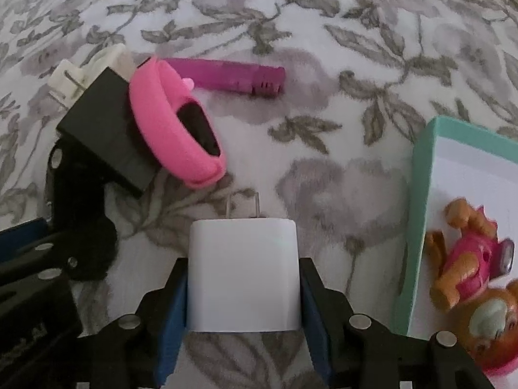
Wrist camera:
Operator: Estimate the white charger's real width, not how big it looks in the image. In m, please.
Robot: 0.039 m
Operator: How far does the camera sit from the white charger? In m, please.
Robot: 0.100 m
